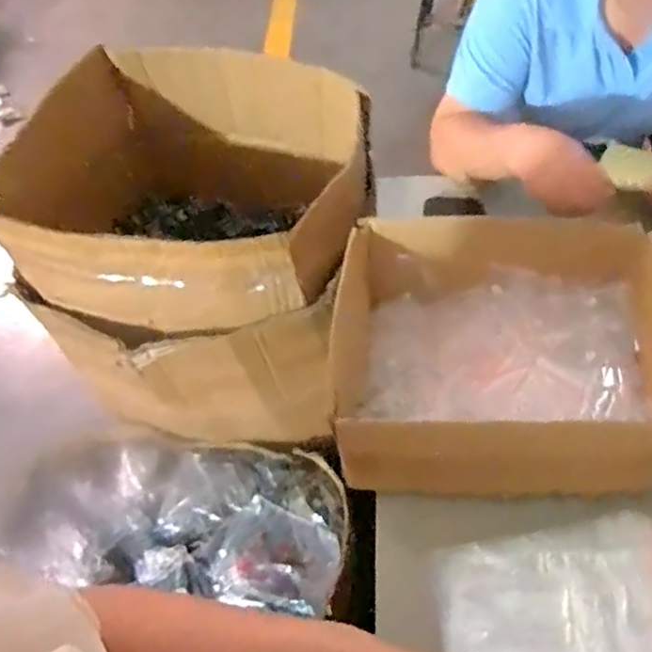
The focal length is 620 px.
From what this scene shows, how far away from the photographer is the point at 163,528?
1.101m

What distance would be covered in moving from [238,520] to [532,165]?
2.582ft

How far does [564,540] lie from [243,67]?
0.836 meters

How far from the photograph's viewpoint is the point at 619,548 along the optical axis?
517 millimetres

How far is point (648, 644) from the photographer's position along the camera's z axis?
1.591ft

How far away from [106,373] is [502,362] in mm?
644

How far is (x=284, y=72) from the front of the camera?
1013 millimetres

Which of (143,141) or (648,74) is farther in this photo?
(143,141)

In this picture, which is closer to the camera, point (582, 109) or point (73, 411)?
point (582, 109)

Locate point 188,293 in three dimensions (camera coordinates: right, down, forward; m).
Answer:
(-0.179, -0.042, 0.886)

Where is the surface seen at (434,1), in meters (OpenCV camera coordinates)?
(0.434, -1.245, 2.427)

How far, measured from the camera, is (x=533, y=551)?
54.6cm

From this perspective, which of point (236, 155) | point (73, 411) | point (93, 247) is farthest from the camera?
point (73, 411)

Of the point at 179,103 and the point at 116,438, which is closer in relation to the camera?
the point at 179,103

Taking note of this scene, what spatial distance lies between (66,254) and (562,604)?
71.9 cm

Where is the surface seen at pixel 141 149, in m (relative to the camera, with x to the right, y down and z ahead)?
(-0.295, -0.289, 1.109)

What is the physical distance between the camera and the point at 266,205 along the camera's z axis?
1.211 metres

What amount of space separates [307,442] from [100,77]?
0.666 metres

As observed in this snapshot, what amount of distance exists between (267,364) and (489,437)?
47.7 cm

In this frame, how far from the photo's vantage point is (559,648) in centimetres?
49.7

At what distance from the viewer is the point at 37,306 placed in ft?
3.263

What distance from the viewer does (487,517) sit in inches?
22.65

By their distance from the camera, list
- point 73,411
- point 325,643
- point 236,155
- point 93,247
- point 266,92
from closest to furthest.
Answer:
point 325,643, point 93,247, point 266,92, point 236,155, point 73,411
